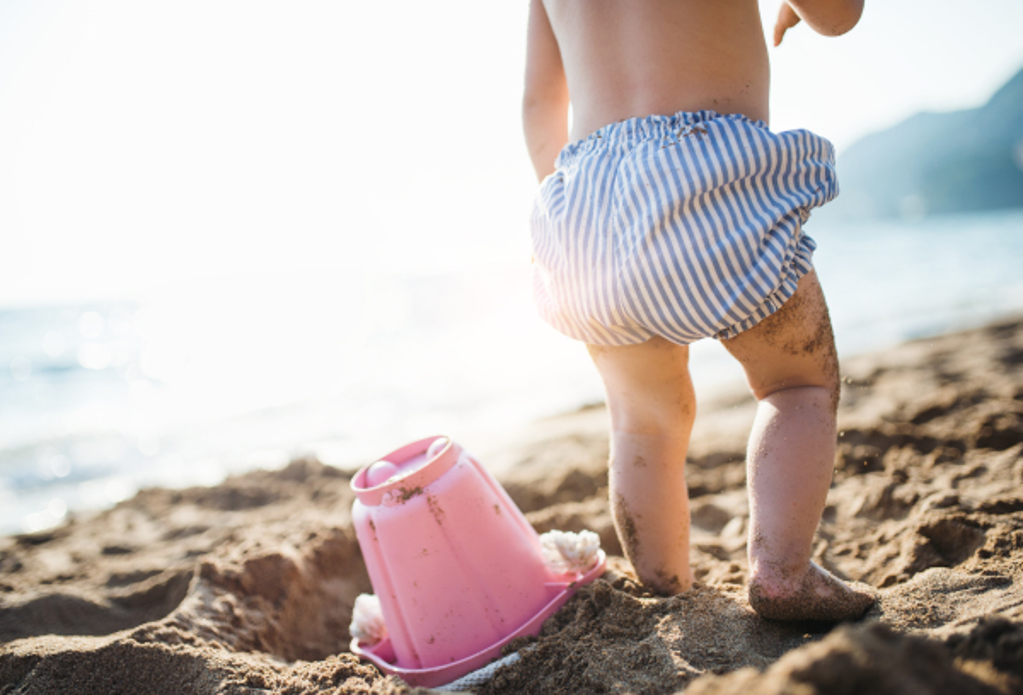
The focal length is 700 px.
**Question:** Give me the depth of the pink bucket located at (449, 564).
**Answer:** About 20.2 inches from the camera.

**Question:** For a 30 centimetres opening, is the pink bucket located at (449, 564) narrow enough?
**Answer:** Yes.

